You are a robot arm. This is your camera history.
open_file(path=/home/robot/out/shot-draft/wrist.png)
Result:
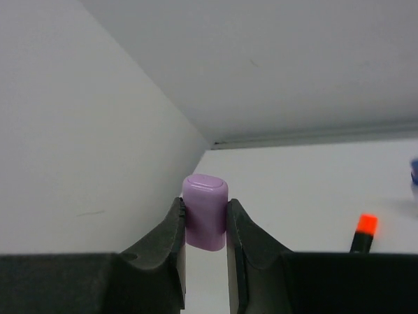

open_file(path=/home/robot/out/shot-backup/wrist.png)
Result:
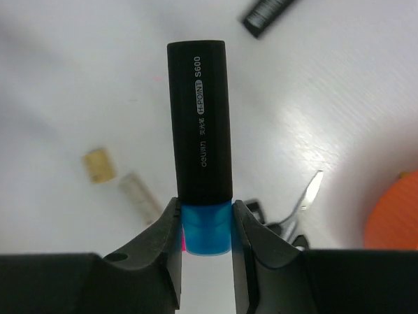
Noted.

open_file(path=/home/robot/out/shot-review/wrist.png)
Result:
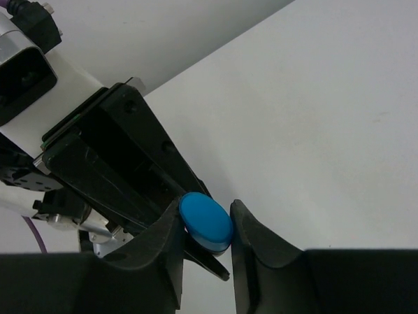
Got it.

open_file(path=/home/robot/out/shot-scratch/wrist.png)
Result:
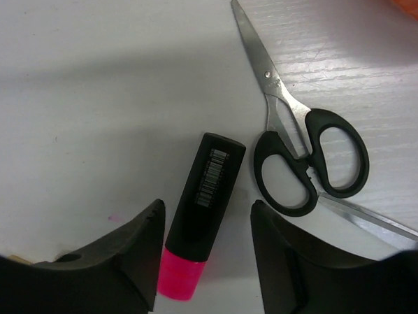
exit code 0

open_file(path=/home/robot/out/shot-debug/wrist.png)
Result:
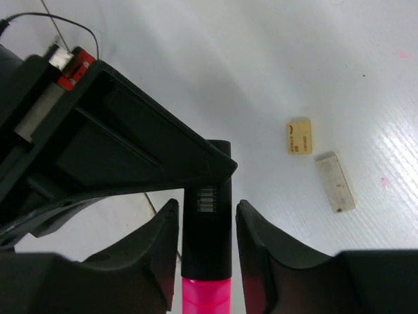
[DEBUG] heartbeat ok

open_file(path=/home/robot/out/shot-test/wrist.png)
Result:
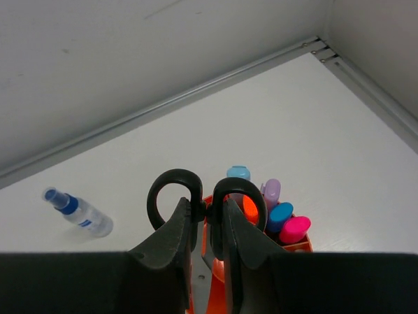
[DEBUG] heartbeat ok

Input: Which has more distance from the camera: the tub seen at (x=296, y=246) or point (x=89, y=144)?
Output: point (x=89, y=144)
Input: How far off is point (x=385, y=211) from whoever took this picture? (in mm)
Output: 371
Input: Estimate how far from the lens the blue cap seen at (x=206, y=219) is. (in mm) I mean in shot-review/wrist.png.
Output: 118
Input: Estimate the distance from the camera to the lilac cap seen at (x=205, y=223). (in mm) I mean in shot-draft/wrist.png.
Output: 140
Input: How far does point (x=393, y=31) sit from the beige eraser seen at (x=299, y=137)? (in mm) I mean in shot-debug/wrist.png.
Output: 117
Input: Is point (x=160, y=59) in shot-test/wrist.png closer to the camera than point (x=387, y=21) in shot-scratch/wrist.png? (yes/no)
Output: No
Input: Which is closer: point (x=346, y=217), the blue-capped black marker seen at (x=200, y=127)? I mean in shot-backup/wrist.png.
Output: blue-capped black marker seen at (x=200, y=127)
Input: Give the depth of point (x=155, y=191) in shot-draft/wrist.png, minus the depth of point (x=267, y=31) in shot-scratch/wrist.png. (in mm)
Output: 762
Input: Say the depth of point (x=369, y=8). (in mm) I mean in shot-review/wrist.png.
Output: 525
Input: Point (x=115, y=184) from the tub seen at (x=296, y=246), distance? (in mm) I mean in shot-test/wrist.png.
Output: 299
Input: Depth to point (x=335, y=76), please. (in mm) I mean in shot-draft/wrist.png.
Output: 559
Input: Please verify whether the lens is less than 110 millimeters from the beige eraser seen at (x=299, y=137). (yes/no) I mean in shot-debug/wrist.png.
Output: No
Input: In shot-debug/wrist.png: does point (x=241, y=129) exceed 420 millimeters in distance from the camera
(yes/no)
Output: No
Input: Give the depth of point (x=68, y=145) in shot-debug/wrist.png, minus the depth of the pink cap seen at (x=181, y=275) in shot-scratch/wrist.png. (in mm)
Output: -31
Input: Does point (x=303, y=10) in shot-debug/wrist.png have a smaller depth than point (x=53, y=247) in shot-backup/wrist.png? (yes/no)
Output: Yes
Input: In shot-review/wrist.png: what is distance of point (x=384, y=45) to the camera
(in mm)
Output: 479
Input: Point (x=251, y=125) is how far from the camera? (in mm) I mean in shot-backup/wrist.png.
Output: 259
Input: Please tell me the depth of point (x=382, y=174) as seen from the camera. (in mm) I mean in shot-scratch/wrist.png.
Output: 147
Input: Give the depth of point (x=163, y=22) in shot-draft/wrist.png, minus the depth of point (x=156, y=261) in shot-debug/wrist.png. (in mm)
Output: 593
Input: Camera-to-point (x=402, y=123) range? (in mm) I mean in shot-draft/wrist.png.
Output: 555
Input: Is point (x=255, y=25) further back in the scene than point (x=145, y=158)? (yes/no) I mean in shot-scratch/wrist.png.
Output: No
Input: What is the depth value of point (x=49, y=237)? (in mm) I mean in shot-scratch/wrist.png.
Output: 186
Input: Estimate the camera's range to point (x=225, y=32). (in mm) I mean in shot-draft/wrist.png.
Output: 612
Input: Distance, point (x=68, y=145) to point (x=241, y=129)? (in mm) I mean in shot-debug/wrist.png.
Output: 209
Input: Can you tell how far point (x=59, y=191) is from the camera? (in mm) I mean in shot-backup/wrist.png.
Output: 311
